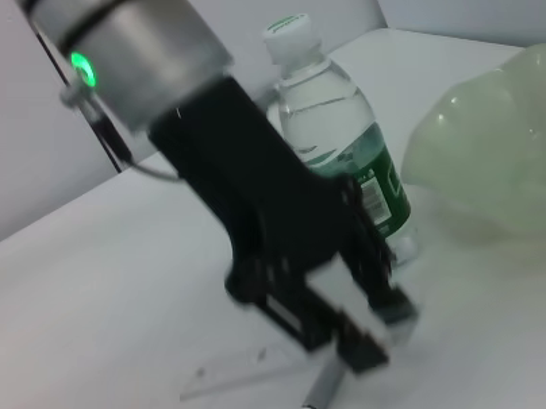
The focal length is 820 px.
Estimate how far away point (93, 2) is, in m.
0.325
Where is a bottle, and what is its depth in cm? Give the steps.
Position in the image: (330, 126)
Opposite edges: (265, 32), (418, 252)
Apparent size = √((418 - 265)² + (252 - 32)²) = 268 px
Real size ≈ 18.0 cm
Depth = focal length · real size / apparent size = 820 · 18.0 / 268 = 55.1 cm
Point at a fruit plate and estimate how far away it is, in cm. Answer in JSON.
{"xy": [483, 149], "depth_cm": 60.4}
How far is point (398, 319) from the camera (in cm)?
42.2
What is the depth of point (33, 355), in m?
0.625
